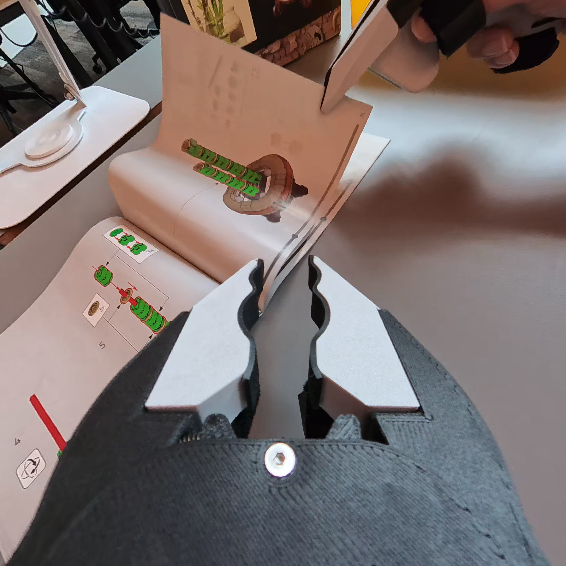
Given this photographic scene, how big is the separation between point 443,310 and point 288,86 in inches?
7.87

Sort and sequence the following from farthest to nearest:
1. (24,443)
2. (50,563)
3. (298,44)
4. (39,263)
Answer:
(298,44)
(39,263)
(24,443)
(50,563)

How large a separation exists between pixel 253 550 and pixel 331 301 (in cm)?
7.2

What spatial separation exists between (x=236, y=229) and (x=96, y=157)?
0.232 m

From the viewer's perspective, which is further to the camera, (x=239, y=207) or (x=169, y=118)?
(x=169, y=118)

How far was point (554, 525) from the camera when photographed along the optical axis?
0.361 feet

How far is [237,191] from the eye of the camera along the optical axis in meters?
0.224

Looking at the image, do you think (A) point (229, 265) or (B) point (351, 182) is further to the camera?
(B) point (351, 182)

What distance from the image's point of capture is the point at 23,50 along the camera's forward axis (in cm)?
252.8

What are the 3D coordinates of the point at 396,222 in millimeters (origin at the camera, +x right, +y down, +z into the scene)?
(87, -46, 192)

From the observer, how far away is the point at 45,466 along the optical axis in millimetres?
162

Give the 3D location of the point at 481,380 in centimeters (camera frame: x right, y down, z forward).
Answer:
(11.0, 5.4, 13.9)

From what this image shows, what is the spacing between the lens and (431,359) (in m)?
0.074

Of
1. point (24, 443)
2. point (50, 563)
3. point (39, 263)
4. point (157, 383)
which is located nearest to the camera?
point (50, 563)

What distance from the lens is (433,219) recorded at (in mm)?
187

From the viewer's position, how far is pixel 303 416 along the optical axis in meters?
0.148

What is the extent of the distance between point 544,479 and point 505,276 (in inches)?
4.21

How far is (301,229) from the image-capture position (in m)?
0.202

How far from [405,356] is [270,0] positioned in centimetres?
37.1

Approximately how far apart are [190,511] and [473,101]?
337 millimetres

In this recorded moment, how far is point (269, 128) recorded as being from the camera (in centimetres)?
21.7

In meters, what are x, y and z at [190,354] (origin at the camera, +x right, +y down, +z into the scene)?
(-0.028, 0.022, 0.078)

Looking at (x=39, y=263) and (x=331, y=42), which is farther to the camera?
(x=331, y=42)
